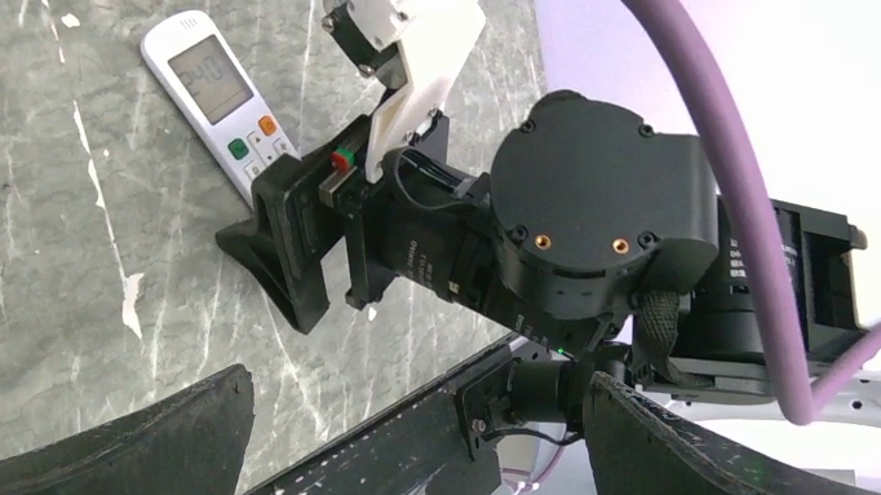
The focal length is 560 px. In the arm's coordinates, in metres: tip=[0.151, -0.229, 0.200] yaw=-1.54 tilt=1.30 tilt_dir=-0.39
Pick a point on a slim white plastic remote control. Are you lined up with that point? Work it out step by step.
Slim white plastic remote control: pixel (190, 58)
Going straight down, the gripper lands at: (80, 389)
Gap right in the image ≈ 0.019 m
Gap up in the image ≈ 0.170 m
Image right, in the arm's axes = (cos(yaw), sin(yaw)) = (cos(-1.54), sin(-1.54)) = (0.031, -1.000)
Image up, in the arm's axes = (-sin(yaw), cos(yaw)) = (1.000, 0.031)
Move = gap right × image right + gap up × image up = 0.019 × (0.031, -1.000) + 0.170 × (1.000, 0.031) = (0.171, -0.014) m
New position = tip + move = (0.151, -0.229) + (0.171, -0.014) = (0.322, -0.243) m
Distance to move = √(0.171² + (-0.014)²) = 0.172 m
Lined up (within 0.02 m)? 0.172 ≥ 0.02, so no
